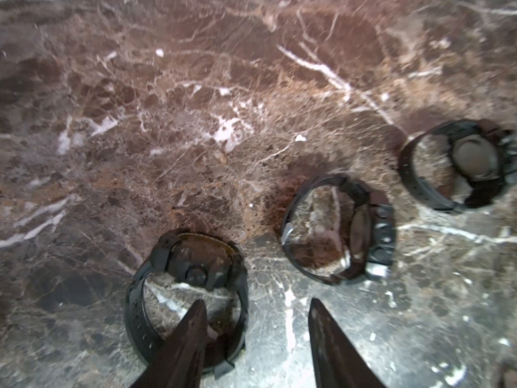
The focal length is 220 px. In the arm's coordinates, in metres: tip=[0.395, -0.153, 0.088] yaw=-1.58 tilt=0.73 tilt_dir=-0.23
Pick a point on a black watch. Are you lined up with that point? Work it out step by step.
Black watch: pixel (373, 231)
Where the gripper would land, going straight down: (242, 289)
Offset right in the picture ≈ 0.079 m
Offset up in the picture ≈ 0.032 m
Picture right, in the arm's axes = (cos(yaw), sin(yaw)) = (cos(-1.58), sin(-1.58)) = (-0.009, -1.000)
Picture up, in the arm's axes = (-sin(yaw), cos(yaw)) = (1.000, -0.009)
Move = offset right × picture right + offset up × picture up = 0.079 × (-0.009, -1.000) + 0.032 × (1.000, -0.009) = (0.031, -0.079) m
Target = tip + move = (0.395, -0.153) + (0.031, -0.079) = (0.426, -0.232) m
Length of the move = √(0.031² + (-0.079)²) = 0.085 m
Lined up (within 0.02 m)? 0.085 ≥ 0.02, so no
